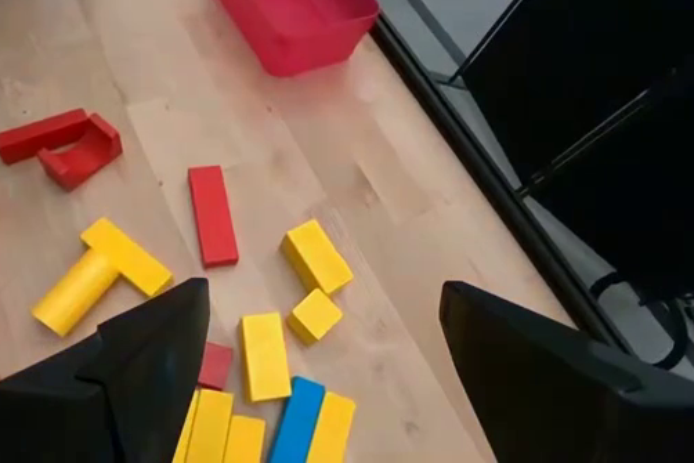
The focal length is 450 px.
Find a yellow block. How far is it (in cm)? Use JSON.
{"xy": [266, 364], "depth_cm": 32.1}
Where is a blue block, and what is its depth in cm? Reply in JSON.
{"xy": [300, 415], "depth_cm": 32.3}
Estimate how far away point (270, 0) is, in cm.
52.5
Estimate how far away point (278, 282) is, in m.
0.381
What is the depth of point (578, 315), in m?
0.422
